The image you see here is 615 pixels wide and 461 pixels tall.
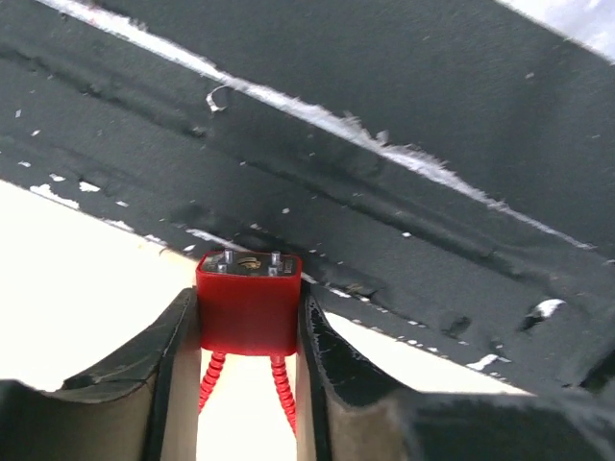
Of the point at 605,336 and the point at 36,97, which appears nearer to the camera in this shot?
the point at 36,97

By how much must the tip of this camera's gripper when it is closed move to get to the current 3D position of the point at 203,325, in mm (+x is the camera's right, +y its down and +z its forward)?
(-11, 3, -26)

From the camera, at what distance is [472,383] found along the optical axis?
17.0 cm

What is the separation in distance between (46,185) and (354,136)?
0.340ft

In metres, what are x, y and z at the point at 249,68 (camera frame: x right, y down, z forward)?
(-0.017, -0.047, 0.119)

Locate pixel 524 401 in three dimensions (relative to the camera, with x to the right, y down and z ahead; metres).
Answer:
(0.018, 0.014, 0.036)

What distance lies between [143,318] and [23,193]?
6.2 centimetres

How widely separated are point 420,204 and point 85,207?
11.3cm

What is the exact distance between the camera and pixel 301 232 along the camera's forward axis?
14.1 centimetres

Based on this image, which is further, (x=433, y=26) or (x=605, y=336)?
(x=605, y=336)

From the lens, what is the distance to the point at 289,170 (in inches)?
5.21

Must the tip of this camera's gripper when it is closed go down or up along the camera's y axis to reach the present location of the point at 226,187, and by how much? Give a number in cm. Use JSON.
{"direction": "up", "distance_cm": 4.0}

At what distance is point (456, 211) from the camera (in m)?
0.138

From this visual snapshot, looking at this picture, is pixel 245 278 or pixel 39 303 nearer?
pixel 245 278

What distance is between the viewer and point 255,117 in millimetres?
125

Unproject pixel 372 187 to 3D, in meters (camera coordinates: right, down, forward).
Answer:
(0.020, -0.014, 0.135)

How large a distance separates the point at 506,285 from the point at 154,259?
0.126 m

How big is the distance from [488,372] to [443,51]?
120mm

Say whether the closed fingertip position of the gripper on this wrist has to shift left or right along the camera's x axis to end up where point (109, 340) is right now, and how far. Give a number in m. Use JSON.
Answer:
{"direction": "left", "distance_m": 0.060}

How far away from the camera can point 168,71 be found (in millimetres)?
119

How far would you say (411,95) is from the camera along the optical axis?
0.123 meters

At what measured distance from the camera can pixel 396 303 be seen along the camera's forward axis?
15.3 cm

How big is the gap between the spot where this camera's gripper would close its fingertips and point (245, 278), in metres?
0.030

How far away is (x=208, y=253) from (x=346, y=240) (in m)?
0.048

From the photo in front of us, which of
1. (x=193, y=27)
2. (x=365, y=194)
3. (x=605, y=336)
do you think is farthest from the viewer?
(x=605, y=336)

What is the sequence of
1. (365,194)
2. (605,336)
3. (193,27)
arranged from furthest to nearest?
1. (605,336)
2. (365,194)
3. (193,27)

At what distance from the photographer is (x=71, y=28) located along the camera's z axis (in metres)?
0.114
